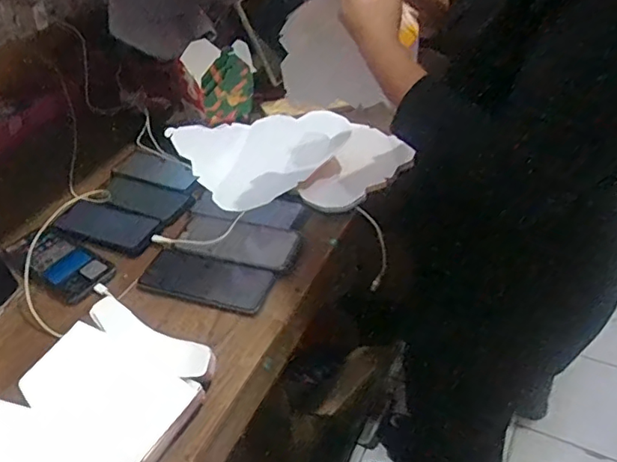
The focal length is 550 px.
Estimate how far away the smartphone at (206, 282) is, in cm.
72.2
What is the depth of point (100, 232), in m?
0.809
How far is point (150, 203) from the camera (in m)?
0.844
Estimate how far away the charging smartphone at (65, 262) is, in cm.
76.4
